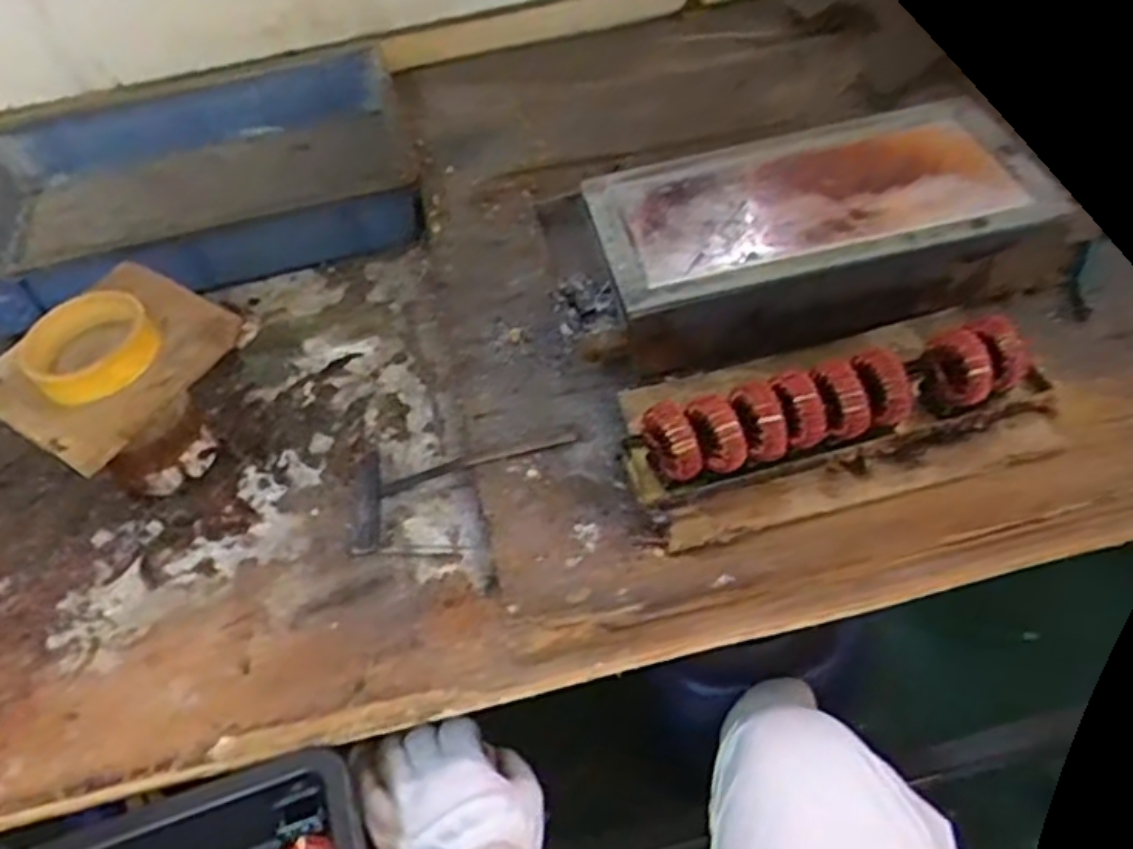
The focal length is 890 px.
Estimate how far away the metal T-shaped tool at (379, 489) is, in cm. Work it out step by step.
Opposite edges: (359, 462), (579, 440)
True size across the view ≈ 16.6 cm
Size in the image = sqrt((579 - 359)^2 + (462 - 440)^2) = 221 px
Depth = focal length * true size / size in the image = 890 * 16.6 / 221 = 66.9 cm
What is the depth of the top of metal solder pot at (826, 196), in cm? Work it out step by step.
Opposite edges: (601, 252), (1033, 155)
True size across the view ≈ 33.1 cm
Size in the image = sqrt((1033 - 601)^2 + (252 - 155)^2) = 443 px
Depth = focal length * true size / size in the image = 890 * 33.1 / 443 = 66.5 cm
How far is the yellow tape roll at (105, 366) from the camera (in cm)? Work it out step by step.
Opposite edges: (30, 381), (145, 306)
True size across the view ≈ 9.8 cm
Size in the image = sqrt((145 - 30)^2 + (381 - 306)^2) = 137 px
Depth = focal length * true size / size in the image = 890 * 9.8 / 137 = 63.7 cm
